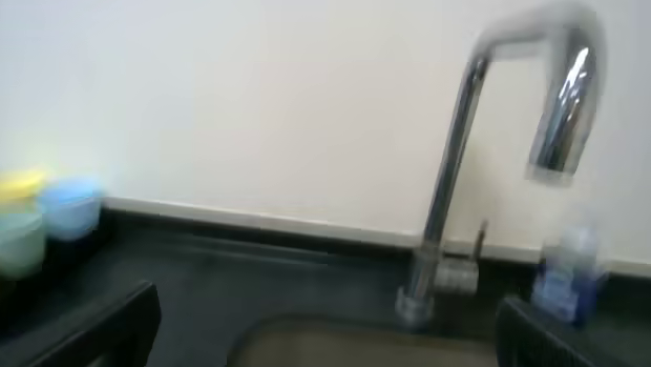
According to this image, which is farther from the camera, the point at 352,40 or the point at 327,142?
the point at 327,142

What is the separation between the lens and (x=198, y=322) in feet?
1.299

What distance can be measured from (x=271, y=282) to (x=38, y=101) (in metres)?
0.441

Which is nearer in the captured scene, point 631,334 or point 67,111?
point 631,334

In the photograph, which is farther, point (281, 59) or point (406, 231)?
point (406, 231)

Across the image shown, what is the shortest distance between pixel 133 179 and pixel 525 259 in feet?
2.051

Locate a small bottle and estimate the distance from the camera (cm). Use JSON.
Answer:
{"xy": [565, 273], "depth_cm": 46.0}

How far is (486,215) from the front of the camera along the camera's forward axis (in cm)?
52.0

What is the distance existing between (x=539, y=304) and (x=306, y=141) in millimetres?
410

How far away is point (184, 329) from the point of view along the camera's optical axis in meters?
0.385

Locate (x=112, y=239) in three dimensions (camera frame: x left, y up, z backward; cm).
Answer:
(32.9, -8.6, -52.9)

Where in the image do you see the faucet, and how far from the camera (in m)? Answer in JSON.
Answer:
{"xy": [449, 182], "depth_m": 0.404}

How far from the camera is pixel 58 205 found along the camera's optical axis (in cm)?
46.3

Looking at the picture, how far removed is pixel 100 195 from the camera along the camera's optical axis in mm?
550

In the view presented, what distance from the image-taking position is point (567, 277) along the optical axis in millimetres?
459

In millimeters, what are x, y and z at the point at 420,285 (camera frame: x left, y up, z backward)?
(-121, -130, -436)

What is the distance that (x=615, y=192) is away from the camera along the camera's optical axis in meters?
0.496

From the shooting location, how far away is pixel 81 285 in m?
0.432

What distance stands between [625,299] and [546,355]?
0.618m
